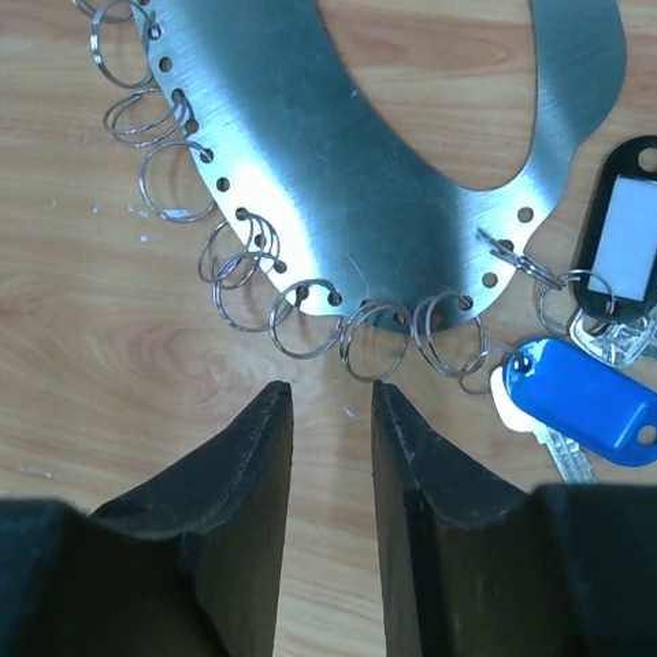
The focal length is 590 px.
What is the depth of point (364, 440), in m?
0.175
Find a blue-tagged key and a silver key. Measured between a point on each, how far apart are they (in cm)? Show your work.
Blue-tagged key: pixel (570, 390), depth ~ 15.7 cm
Silver key: pixel (574, 466), depth ~ 16.4 cm
Gap across the image ~ 2.2 cm
Depth gap = 16.4 - 15.7 = 0.7 cm
Distance = sqrt(gap across the image**2 + depth gap**2) = sqrt(2.2**2 + 0.7**2) = 2.3 cm
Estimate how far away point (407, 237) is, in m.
0.163
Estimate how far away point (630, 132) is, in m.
0.150
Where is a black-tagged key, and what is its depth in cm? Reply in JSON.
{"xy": [642, 195], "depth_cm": 14.8}
